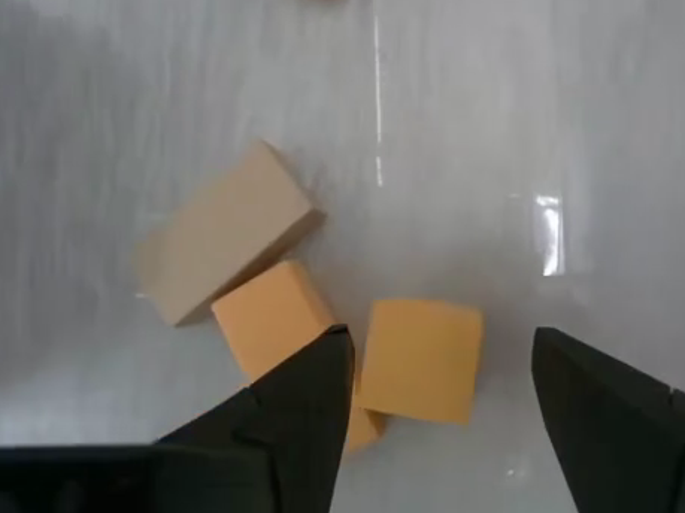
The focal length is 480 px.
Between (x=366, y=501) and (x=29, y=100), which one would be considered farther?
(x=29, y=100)

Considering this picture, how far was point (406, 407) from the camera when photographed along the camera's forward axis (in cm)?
12.8

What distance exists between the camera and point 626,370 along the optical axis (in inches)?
3.02

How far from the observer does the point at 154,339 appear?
182 millimetres

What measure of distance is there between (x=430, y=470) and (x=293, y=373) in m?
0.098

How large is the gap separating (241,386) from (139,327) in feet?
0.144

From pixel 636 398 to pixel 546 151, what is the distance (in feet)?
0.331

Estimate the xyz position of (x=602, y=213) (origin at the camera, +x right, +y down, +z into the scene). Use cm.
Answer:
(8.1, -1.3, 14.3)

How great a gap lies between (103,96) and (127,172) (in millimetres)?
30

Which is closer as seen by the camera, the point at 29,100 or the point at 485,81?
the point at 485,81

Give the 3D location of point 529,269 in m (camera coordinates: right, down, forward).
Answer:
(0.060, 0.004, 0.148)

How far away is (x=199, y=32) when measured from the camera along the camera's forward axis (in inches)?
7.07

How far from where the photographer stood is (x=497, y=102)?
152 millimetres

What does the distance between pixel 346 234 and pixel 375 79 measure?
0.174 feet

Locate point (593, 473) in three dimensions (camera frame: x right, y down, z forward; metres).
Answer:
(0.041, 0.036, 0.075)

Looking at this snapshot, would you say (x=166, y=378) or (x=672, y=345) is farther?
(x=166, y=378)

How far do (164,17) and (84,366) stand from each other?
0.429 feet

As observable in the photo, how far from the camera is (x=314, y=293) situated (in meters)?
0.156

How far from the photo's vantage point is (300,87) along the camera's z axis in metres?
0.169

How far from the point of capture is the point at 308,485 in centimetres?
7.2

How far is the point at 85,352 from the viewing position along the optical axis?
189mm
